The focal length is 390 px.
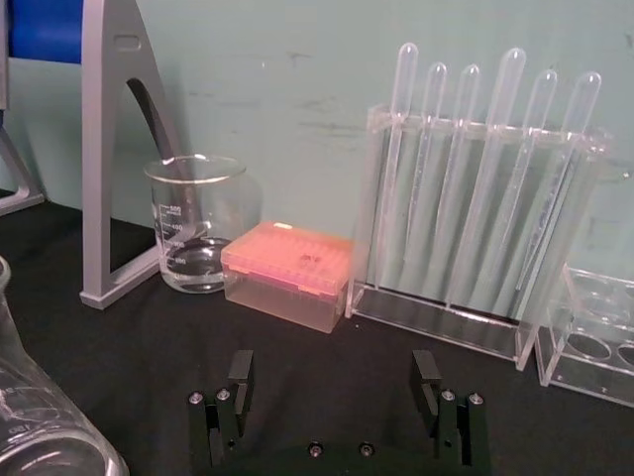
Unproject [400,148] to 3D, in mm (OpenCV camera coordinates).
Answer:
(78, -81, 353)

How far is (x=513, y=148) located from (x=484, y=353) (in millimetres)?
173

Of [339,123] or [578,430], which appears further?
[339,123]

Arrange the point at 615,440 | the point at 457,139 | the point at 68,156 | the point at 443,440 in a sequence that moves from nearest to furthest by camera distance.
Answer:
1. the point at 443,440
2. the point at 615,440
3. the point at 457,139
4. the point at 68,156

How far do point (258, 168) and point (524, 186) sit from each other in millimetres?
258

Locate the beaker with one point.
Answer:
(194, 224)

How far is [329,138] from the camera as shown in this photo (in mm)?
378

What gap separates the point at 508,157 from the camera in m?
0.321

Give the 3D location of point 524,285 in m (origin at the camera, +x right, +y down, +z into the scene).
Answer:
(0.195, 0.044, 0.360)

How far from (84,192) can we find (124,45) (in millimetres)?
129

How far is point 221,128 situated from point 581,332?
0.386 meters

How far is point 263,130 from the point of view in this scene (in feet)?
1.318

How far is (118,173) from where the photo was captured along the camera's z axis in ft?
1.659

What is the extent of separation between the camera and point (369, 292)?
1.315 ft

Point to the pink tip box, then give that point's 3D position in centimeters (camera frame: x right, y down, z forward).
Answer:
(286, 272), at (-2.4, 3.0, 34.2)

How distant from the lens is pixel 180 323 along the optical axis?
34.6 cm

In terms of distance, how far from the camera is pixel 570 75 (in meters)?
0.285

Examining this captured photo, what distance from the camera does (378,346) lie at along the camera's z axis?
0.333 metres

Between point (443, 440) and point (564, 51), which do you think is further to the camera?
point (564, 51)
